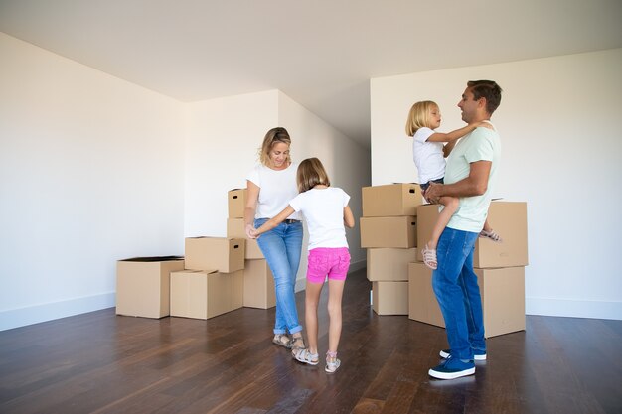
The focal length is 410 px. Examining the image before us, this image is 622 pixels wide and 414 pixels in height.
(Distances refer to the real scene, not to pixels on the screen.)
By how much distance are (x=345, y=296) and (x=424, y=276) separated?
54.8 inches

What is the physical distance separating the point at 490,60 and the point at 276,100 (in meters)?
2.07

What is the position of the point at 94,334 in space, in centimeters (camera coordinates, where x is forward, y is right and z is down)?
(276, -146, 86)

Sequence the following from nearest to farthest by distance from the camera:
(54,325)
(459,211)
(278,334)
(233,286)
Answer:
(459,211) < (278,334) < (54,325) < (233,286)

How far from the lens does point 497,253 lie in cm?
261

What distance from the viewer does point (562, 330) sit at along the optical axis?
2848 mm

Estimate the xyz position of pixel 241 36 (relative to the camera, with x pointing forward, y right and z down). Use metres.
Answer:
(3.08, -0.52, -1.29)

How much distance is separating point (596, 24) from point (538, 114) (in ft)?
2.65

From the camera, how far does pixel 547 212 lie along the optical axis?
11.5ft

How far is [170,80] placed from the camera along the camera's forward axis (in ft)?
13.2

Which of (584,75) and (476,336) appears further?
(584,75)

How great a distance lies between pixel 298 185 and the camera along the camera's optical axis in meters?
2.02

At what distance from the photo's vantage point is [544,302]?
11.3 ft

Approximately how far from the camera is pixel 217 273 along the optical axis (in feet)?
11.0

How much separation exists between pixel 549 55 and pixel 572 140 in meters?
0.76

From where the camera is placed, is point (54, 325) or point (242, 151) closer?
point (54, 325)

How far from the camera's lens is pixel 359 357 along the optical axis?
7.12ft

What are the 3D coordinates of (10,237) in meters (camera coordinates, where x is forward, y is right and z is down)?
(3.02, -2.22, 0.23)

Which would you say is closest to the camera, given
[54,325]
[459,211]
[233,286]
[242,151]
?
[459,211]

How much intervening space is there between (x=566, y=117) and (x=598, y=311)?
1.62 metres

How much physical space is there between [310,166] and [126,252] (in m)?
2.71

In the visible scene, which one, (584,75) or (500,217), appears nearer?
(500,217)

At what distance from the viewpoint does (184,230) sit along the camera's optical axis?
15.3ft
